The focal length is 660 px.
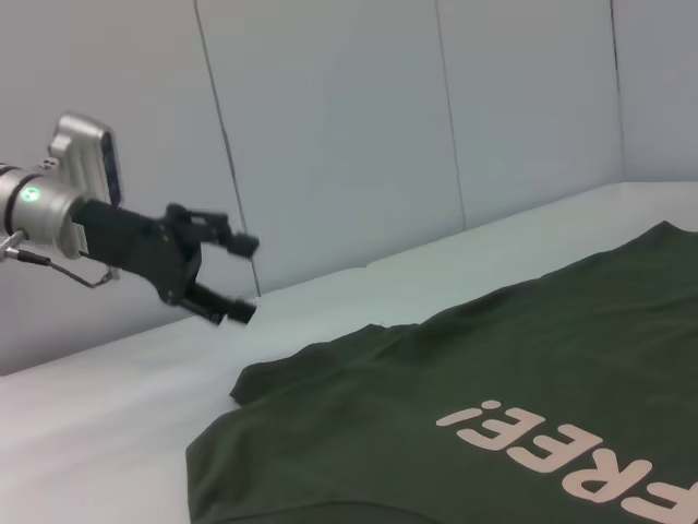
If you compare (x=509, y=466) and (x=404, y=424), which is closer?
(x=509, y=466)

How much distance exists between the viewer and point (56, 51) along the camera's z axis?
31.69 inches

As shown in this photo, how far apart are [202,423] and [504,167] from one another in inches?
31.93

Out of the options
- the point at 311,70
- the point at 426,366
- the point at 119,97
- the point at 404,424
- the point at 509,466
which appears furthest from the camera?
the point at 311,70

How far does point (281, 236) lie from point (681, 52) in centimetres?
77.0

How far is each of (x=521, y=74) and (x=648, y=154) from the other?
309mm

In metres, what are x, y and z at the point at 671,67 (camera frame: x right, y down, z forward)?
(0.560, -0.350, 1.183)

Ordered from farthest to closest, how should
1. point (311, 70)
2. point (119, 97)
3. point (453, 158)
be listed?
point (453, 158)
point (311, 70)
point (119, 97)

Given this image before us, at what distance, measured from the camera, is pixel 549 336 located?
1.908ft

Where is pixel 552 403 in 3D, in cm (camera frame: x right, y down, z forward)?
(13.6, 9.5, 45.7)

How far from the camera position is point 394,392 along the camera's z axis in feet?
1.680

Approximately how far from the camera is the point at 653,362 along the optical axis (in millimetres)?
492

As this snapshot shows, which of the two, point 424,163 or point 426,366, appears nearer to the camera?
point 426,366

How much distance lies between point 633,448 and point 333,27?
77.3 cm

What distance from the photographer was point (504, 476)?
1.250 feet

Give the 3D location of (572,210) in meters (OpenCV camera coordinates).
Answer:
(0.375, -0.094, 1.146)

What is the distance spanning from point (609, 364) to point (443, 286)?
331 mm

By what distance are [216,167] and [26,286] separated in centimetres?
28.4

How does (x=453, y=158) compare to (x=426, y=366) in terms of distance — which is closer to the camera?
(x=426, y=366)

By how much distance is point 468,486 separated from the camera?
37.7 cm

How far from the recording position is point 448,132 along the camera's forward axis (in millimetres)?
1116

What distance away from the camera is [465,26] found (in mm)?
1099

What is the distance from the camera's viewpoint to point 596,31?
1248 millimetres
